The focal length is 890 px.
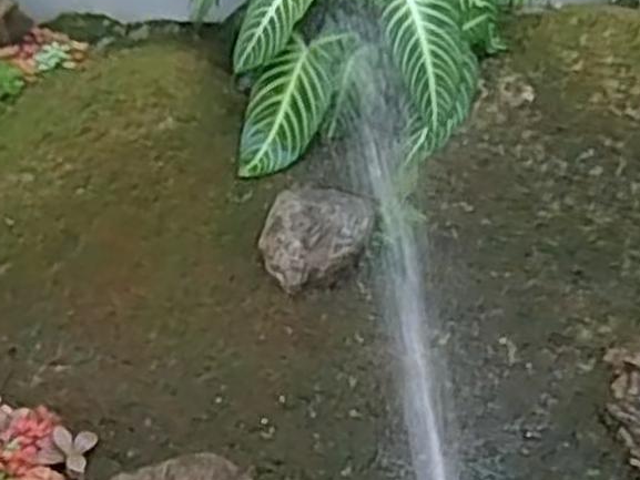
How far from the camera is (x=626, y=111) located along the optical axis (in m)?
1.580

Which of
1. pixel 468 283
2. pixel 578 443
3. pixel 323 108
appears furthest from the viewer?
pixel 323 108

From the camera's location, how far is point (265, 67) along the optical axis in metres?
1.681

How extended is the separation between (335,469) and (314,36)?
0.806 meters

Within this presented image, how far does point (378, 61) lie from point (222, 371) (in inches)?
25.40

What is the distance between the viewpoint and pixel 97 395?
135.4 cm

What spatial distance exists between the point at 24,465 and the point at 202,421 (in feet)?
0.842

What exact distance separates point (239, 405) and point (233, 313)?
176 millimetres

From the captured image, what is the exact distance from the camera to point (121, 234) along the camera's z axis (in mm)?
1543

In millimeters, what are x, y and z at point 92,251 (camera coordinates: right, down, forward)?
(-387, 22, 1531)

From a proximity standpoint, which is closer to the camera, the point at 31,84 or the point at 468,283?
the point at 468,283

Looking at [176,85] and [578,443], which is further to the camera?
[176,85]

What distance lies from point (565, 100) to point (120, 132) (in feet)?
2.609

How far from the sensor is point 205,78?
176.1 cm

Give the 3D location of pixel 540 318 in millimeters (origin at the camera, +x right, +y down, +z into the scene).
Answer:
(356, 128, 1431)

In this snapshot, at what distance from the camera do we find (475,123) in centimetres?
164.2

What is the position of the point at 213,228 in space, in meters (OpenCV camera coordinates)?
(-0.185, -0.016, 1.563)

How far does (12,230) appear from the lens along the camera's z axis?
5.190ft

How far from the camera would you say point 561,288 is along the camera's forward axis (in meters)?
1.460

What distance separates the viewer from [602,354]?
4.539 feet

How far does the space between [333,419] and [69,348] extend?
1.468 ft

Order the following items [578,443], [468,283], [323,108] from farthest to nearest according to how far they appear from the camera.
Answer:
[323,108] → [468,283] → [578,443]
